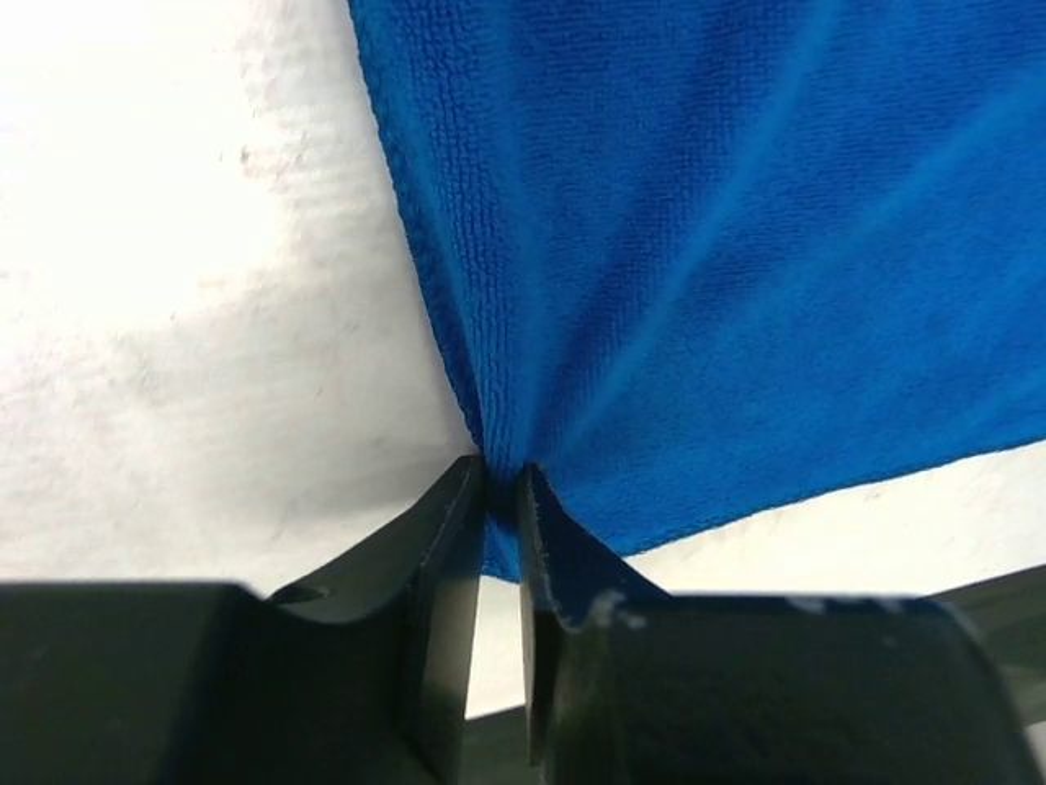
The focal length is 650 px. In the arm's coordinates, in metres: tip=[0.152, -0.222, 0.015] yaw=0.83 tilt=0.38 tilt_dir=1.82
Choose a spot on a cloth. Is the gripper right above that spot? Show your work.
Cloth: pixel (728, 241)
Going straight down, the gripper lands at: (498, 473)
Gap right in the picture ≈ 0.046 m
Gap up in the picture ≈ 0.054 m
Picture right, in the arm's axes = (cos(yaw), sin(yaw)) = (cos(0.83), sin(0.83)) = (0.675, 0.738)
Picture up, in the arm's axes = (-sin(yaw), cos(yaw)) = (-0.738, 0.675)
Move = gap right · picture right + gap up · picture up = 0.046 · (0.675, 0.738) + 0.054 · (-0.738, 0.675) = (-0.009, 0.070) m
Goal = tip + move = (0.152, -0.222) + (-0.009, 0.070) = (0.143, -0.152) m
Distance to move = √((-0.009)² + 0.070²) = 0.071 m
Lined up (within 0.02 m)? 0.071 ≥ 0.02, so no
